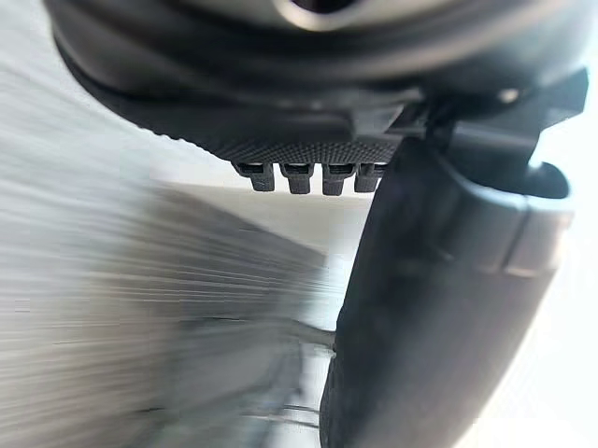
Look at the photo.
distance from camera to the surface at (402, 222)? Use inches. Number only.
2.4

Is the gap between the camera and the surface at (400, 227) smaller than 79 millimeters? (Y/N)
Y

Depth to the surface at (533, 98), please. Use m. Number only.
0.046

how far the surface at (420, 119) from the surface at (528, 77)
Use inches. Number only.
0.7

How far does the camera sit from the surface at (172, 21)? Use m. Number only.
0.042

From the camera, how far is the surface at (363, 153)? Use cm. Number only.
7.2

